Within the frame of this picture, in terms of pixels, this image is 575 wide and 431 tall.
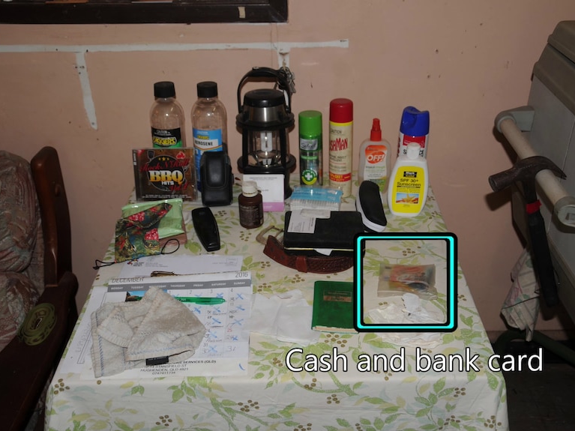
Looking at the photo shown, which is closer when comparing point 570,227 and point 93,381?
point 93,381

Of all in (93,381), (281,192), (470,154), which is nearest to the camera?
(93,381)

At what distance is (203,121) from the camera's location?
1.45 metres

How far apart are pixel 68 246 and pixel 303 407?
0.98 meters

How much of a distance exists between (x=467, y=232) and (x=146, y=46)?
1060 mm

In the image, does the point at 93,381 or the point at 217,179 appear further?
the point at 217,179

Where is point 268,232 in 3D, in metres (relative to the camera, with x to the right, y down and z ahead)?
(-0.04, 0.04, 1.23)

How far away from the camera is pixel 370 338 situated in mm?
928

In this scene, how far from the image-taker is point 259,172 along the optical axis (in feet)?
4.27

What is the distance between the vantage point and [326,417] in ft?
2.91

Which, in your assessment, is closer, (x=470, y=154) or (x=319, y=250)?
(x=319, y=250)

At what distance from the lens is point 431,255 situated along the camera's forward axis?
1.14 m

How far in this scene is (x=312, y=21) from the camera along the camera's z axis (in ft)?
4.53

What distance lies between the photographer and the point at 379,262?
44.1 inches

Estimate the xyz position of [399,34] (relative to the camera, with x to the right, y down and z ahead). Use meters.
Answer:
(0.28, -0.45, 1.40)

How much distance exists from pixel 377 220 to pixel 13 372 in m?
0.77

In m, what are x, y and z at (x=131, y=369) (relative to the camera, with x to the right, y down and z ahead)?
(-0.25, 0.24, 0.88)

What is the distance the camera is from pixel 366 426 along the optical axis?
2.92 ft

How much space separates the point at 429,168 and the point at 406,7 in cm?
45

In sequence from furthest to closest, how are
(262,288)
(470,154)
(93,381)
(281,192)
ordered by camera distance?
1. (470,154)
2. (281,192)
3. (262,288)
4. (93,381)

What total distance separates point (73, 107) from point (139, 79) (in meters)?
0.20

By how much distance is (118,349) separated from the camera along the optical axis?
905mm

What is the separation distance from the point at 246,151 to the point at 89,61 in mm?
488
